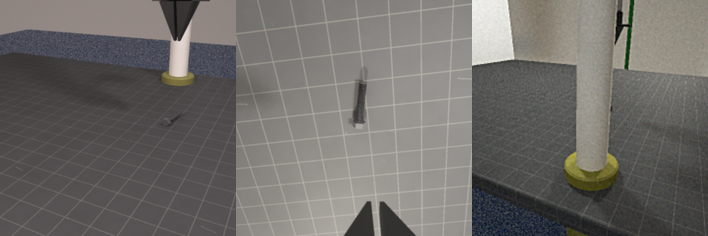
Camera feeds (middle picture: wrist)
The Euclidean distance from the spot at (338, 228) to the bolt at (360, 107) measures 22.4 centimetres.
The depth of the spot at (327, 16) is 24.4 centimetres.
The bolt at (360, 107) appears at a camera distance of 27.1 centimetres.
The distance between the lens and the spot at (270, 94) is 27.7 centimetres.
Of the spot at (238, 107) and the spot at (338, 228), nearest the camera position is the spot at (238, 107).
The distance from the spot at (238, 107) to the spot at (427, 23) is 26.0 centimetres.
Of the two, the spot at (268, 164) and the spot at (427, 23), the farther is the spot at (268, 164).
